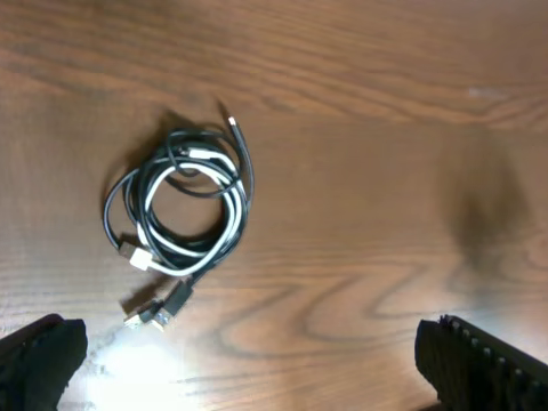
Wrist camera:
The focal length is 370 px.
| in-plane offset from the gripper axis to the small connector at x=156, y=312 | left: 0.082 m, down: 0.150 m |
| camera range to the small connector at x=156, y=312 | 0.318 m |
